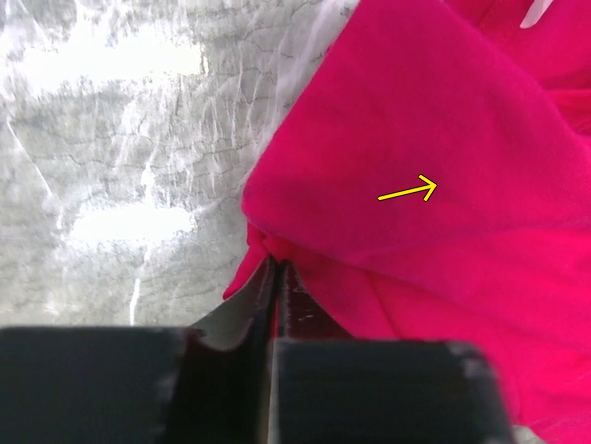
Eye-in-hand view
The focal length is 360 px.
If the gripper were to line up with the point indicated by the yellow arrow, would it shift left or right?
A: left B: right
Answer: B
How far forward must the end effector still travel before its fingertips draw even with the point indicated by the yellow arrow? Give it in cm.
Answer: 1.9cm
